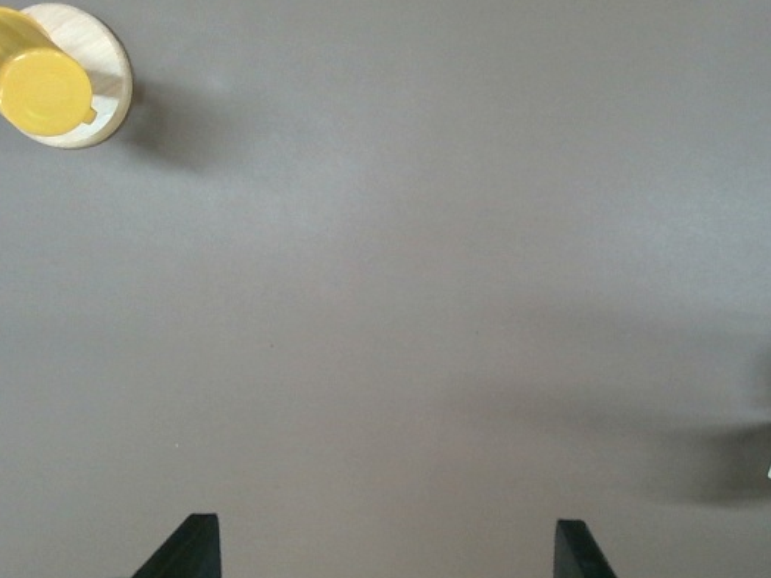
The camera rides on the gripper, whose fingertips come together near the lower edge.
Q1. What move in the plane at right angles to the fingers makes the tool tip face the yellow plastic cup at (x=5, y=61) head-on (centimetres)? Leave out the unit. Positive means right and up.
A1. (-28, 23)

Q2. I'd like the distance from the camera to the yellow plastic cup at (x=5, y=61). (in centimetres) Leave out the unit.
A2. 40

